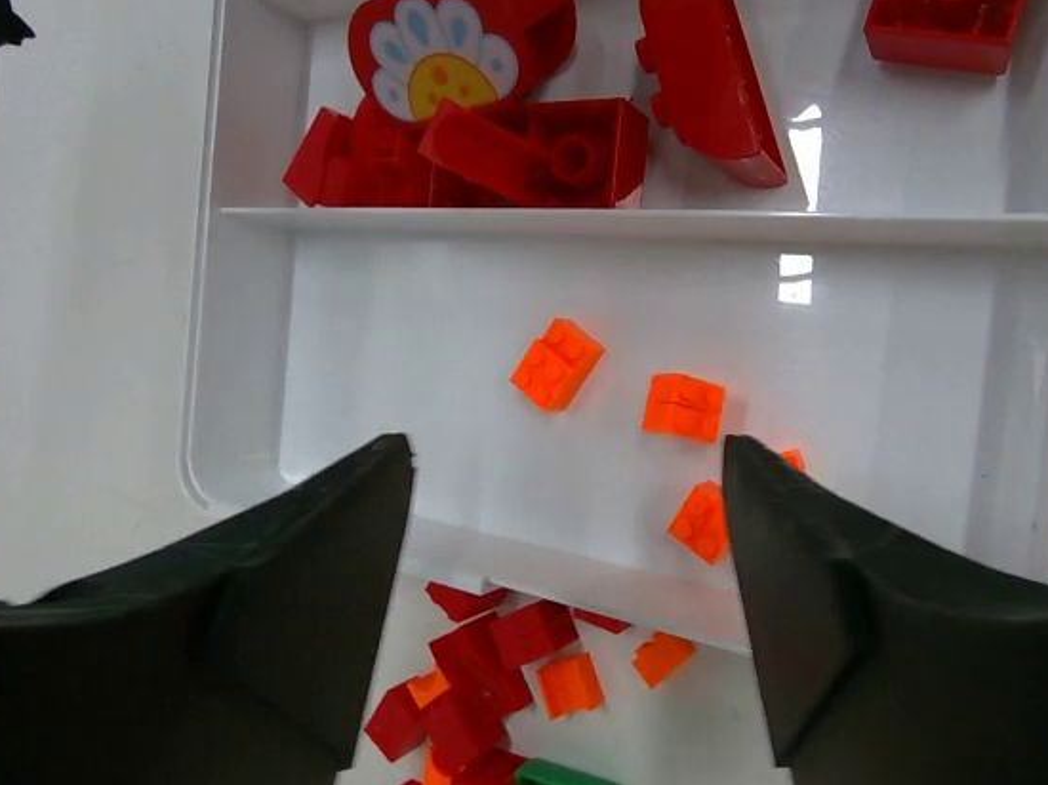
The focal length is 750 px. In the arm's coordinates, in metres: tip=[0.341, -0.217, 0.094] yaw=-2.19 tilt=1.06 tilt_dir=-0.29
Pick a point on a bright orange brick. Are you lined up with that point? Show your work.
Bright orange brick: at (570, 683)
Spot straight below the gripper: (687, 445)
Offset right in the image ≈ -0.043 m
Offset up in the image ≈ -0.074 m
Image right, in the arm's axes = (cos(yaw), sin(yaw)) = (cos(-2.19), sin(-2.19)) = (-0.580, -0.814)
Image up, in the arm's axes = (-sin(yaw), cos(yaw)) = (0.814, -0.580)
Move = offset right × image right + offset up × image up = -0.043 × (-0.580, -0.814) + (-0.074) × (0.814, -0.580) = (-0.035, 0.078) m
Goal = tip + move = (0.341, -0.217) + (-0.035, 0.078) = (0.306, -0.139) m
Distance to move = √((-0.035)² + 0.078²) = 0.085 m
Lined up (within 0.02 m)? 0.085 ≥ 0.02, so no
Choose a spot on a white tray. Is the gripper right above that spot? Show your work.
White tray: at (886, 311)
Spot straight below the gripper: (687, 445)
Offset right in the image ≈ 0.052 m
Offset up in the image ≈ 0.034 m
Image right, in the arm's axes = (cos(yaw), sin(yaw)) = (cos(-2.19), sin(-2.19)) = (-0.580, -0.814)
Image up, in the arm's axes = (-sin(yaw), cos(yaw)) = (0.814, -0.580)
Move = offset right × image right + offset up × image up = 0.052 × (-0.580, -0.814) + 0.034 × (0.814, -0.580) = (-0.002, -0.062) m
Goal = tip + move = (0.341, -0.217) + (-0.002, -0.062) = (0.339, -0.279) m
Distance to move = √((-0.002)² + (-0.062)²) = 0.062 m
Lined up (within 0.02 m)? 0.062 ≥ 0.02, so no
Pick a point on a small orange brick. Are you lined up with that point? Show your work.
Small orange brick: at (696, 526)
Spot straight below the gripper: (687, 445)
Offset right in the image ≈ 0.000 m
Offset up in the image ≈ -0.023 m
Image right, in the arm's axes = (cos(yaw), sin(yaw)) = (cos(-2.19), sin(-2.19)) = (-0.580, -0.814)
Image up, in the arm's axes = (-sin(yaw), cos(yaw)) = (0.814, -0.580)
Move = offset right × image right + offset up × image up = 0.000 × (-0.580, -0.814) + (-0.023) × (0.814, -0.580) = (-0.019, 0.013) m
Goal = tip + move = (0.341, -0.217) + (-0.019, 0.013) = (0.322, -0.204) m
Distance to move = √((-0.019)² + 0.013²) = 0.023 m
Lined up (within 0.02 m)? 0.023 ≥ 0.02, so no
